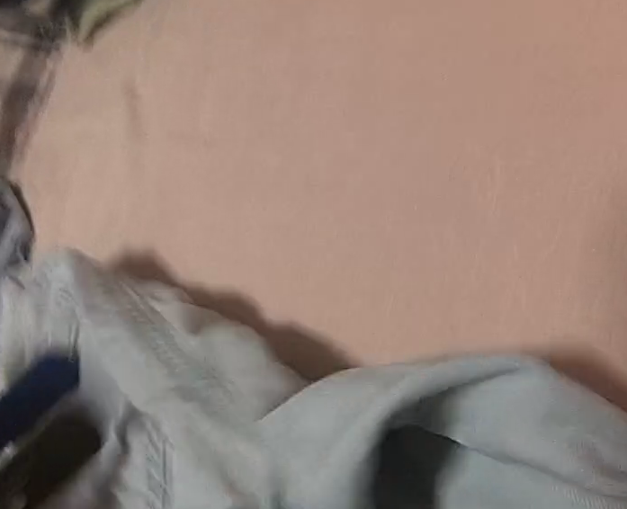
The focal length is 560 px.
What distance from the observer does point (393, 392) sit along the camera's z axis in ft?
0.327

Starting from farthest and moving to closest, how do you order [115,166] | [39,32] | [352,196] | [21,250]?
[39,32]
[21,250]
[115,166]
[352,196]

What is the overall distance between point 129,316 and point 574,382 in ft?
0.425

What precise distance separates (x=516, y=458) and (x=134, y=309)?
0.406ft

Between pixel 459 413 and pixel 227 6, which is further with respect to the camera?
pixel 227 6

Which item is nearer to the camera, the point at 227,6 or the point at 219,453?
the point at 219,453

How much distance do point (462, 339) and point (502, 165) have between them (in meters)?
0.040

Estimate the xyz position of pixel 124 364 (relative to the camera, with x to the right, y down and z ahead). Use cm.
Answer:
(-5.7, 3.1, 15.6)

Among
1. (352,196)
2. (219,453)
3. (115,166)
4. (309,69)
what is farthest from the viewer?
(115,166)

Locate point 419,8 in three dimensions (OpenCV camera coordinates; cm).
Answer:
(3.1, -7.4, 15.0)

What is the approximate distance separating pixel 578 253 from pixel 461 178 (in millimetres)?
36

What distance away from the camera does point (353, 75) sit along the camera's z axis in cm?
16.4

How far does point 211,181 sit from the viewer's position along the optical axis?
208mm

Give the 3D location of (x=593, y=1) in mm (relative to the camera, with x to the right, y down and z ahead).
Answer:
(64, -63, 109)

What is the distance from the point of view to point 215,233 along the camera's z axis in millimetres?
196

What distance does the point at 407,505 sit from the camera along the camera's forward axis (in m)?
0.104

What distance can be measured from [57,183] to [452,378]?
0.374 m

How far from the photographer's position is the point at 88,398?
0.545 ft

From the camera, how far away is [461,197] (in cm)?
12.2

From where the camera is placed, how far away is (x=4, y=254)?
1.338 feet

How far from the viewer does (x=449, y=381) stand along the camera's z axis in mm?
96

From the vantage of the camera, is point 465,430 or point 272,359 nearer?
point 465,430

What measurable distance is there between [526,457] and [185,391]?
9.0 cm
